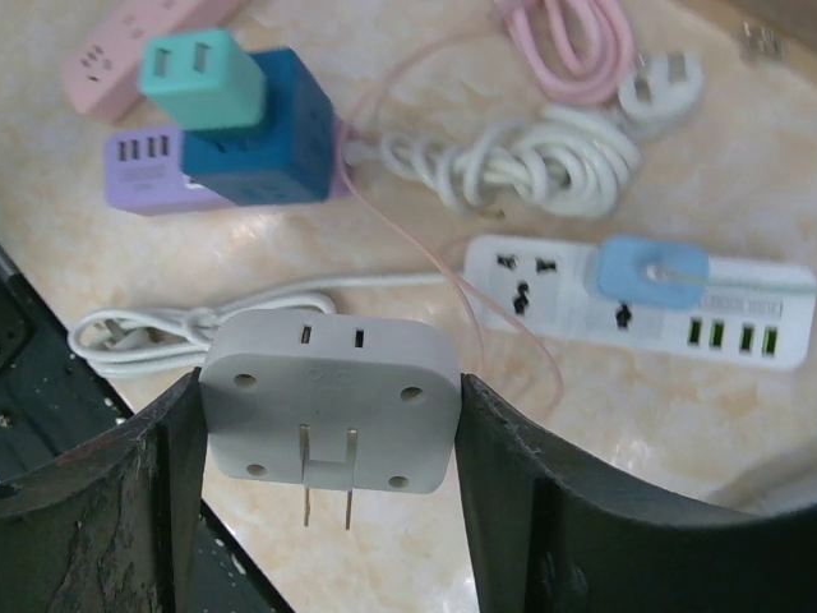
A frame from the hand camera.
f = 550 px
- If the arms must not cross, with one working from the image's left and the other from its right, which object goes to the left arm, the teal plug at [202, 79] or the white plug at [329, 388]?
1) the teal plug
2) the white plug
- 1) the teal plug
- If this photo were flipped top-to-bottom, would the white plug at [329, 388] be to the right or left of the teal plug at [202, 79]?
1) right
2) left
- 1) right
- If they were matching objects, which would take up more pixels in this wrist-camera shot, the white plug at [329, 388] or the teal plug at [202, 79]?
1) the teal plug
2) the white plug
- 2) the white plug
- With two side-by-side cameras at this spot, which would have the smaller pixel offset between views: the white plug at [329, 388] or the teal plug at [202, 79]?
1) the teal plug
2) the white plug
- 1) the teal plug
